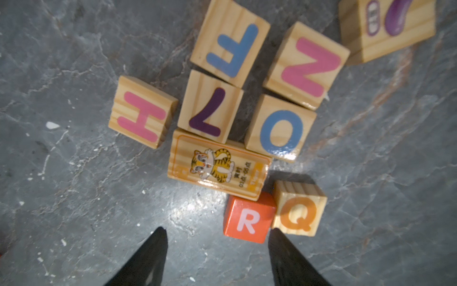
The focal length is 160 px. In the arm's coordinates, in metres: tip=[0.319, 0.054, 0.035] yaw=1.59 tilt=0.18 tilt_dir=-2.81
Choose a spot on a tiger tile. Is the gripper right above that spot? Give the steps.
Tiger tile: pixel (218, 165)
Spot straight below the gripper: (222, 209)
Error right in the image ≈ -0.002 m
Error up in the image ≈ 0.036 m
Image right, in the arm's axes = (cos(yaw), sin(yaw)) = (cos(1.59), sin(1.59)) = (-0.019, 1.000)
Image up, in the arm's axes = (-sin(yaw), cos(yaw)) = (-1.000, -0.019)
Move = error right * image right + error up * image up = -0.002 * (-0.019, 1.000) + 0.036 * (-1.000, -0.019) = (-0.036, -0.003) m
Goal = tip + move = (0.319, 0.054) + (-0.036, -0.003) = (0.283, 0.051) m
Distance to move = sqrt((-0.036)^2 + (-0.003)^2) = 0.036 m
Lined up (within 0.02 m)? 0.036 >= 0.02, so no
